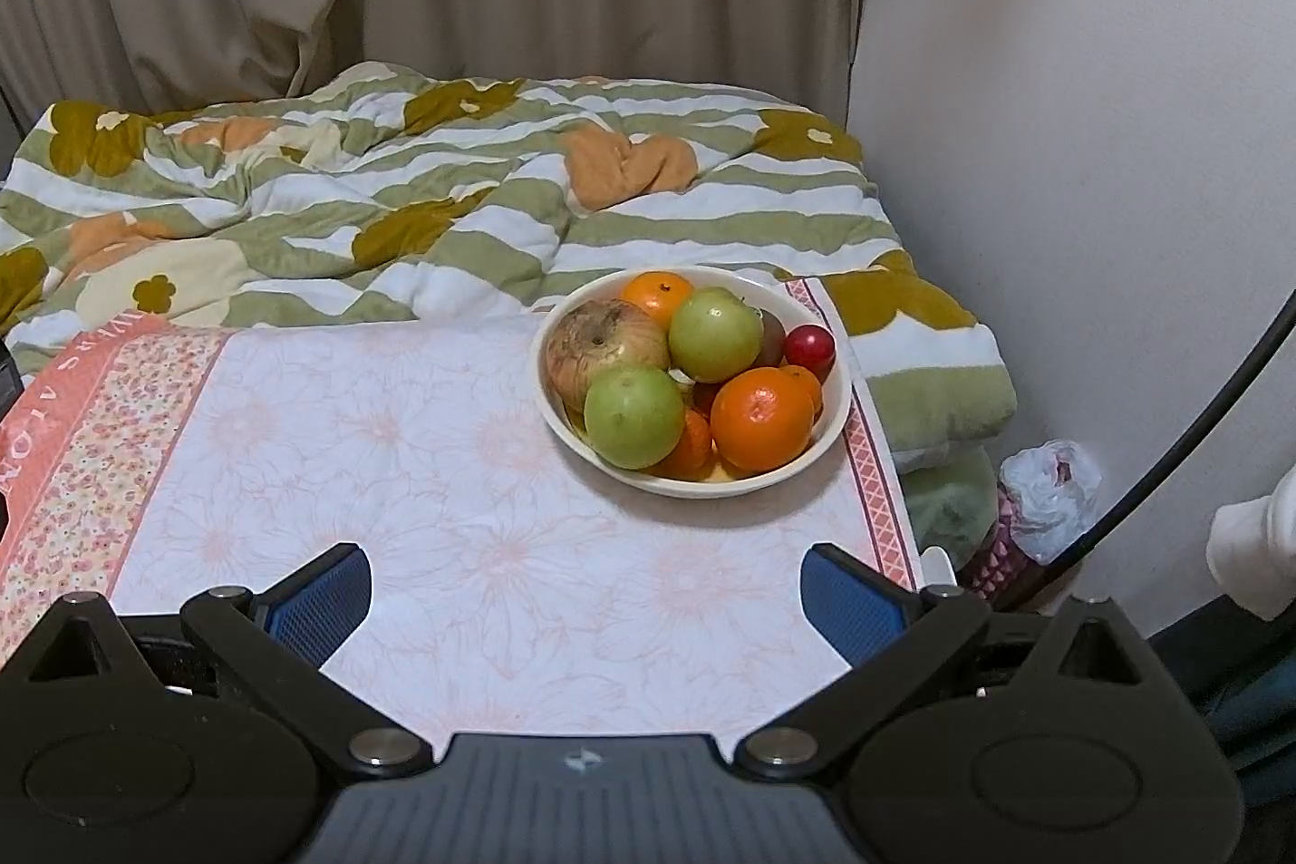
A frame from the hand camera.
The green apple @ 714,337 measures 0.051 m across.
